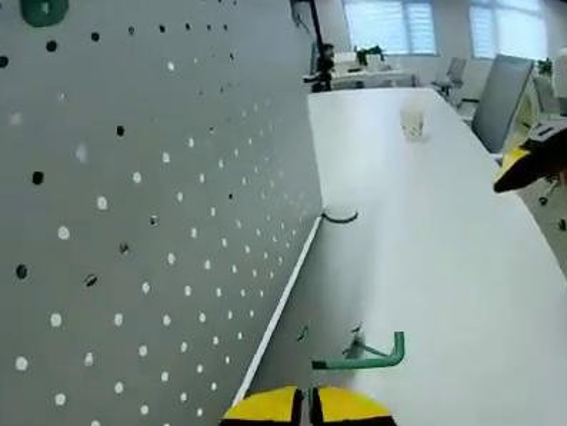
How far off is the point at (182, 339) from whoever took this picture? Answer in m. Answer in JSON. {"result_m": 0.169}
What's the distance from my viewpoint to the point at (320, 67)? Answer in m. Answer in JSON. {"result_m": 2.161}
The point at (490, 372) further away than the point at (140, 310)? Answer in JSON. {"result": true}
